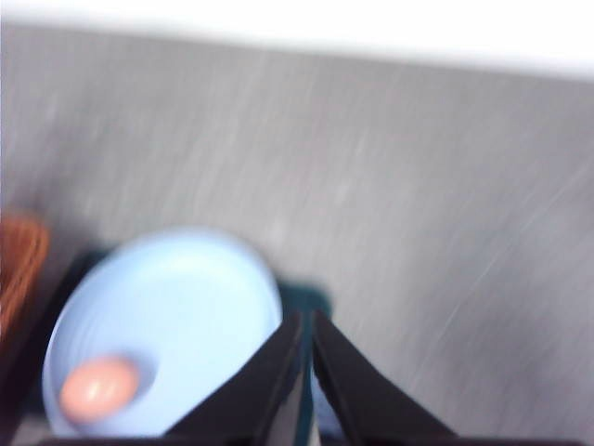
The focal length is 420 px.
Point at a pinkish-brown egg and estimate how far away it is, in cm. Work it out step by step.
Pixel: (102, 385)
Opposite edges: (86, 363), (111, 413)
Span in pixels = √((111 − 86)² + (413 − 363)²) = 56 px
Real span ≈ 4.5 cm
Distance = focal length × real span / span in pixels = 420 × 4.5 / 56 = 33.8 cm
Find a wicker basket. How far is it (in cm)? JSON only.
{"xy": [23, 236], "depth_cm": 39.4}
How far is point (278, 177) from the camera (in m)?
0.509
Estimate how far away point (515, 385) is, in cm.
37.0
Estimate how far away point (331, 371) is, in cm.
8.6
